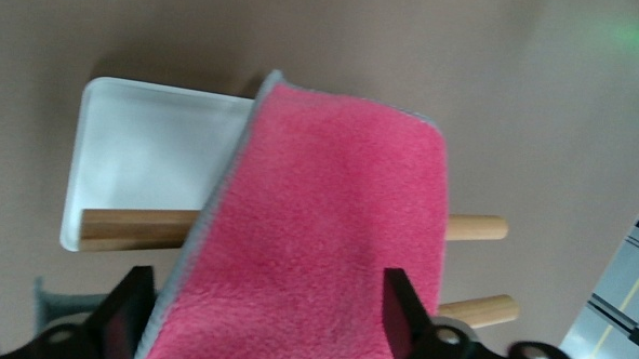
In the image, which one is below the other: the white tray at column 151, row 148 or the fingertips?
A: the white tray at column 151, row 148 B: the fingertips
B
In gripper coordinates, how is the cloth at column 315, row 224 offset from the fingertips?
1.8 centimeters right, 1.9 centimeters up, 0.8 centimeters forward
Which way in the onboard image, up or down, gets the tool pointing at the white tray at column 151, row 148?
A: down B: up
B
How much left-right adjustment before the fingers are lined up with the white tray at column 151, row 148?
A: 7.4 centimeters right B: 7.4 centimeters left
B
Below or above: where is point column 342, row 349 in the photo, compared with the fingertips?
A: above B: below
B
